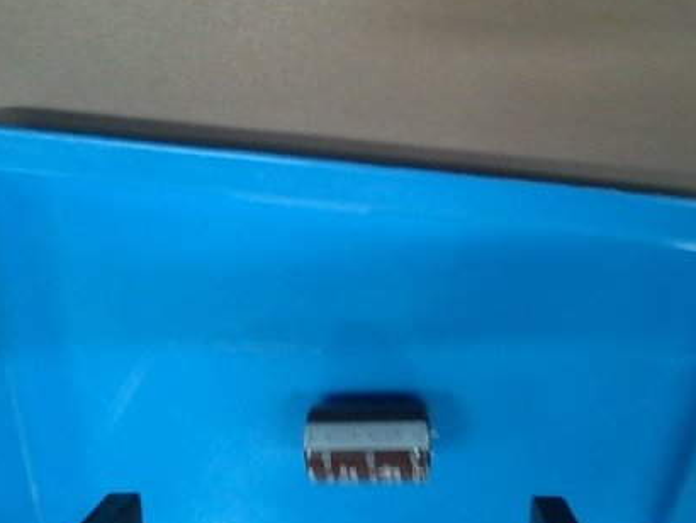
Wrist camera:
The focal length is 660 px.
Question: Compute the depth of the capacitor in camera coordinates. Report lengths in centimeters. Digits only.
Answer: 24.7

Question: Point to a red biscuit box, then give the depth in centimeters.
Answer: Not visible.

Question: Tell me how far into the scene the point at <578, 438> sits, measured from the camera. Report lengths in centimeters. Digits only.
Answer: 26.0

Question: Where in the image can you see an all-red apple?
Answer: No all-red apple in this image.

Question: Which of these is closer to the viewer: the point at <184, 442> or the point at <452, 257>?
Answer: point at <452, 257>

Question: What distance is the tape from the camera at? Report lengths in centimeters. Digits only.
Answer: No tape in view.

